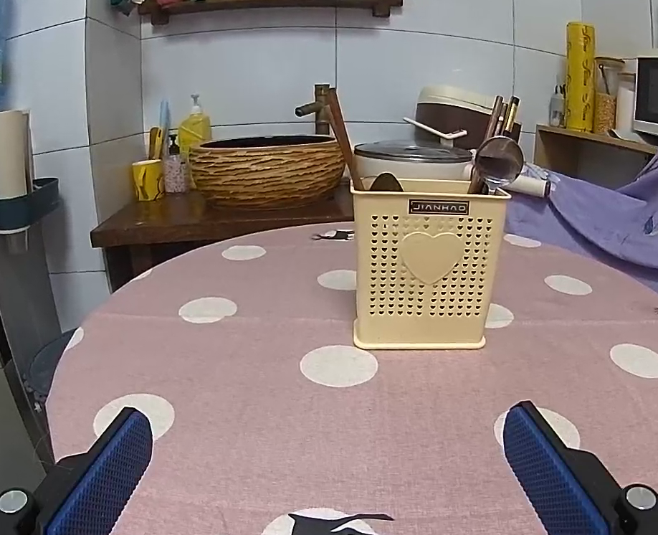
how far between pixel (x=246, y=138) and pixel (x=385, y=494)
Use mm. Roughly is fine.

1098 mm

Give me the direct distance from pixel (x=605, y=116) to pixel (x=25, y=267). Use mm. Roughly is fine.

1635 mm

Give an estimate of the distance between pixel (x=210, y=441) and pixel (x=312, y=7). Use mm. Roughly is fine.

1256 mm

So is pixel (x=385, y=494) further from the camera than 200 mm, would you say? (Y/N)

Y

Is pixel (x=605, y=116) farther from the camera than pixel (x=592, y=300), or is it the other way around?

Pixel (x=605, y=116)

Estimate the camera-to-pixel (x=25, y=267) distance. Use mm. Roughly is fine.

824 mm

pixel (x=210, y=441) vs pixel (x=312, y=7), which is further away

Pixel (x=312, y=7)

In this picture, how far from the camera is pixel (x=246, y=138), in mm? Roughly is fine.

1189 mm

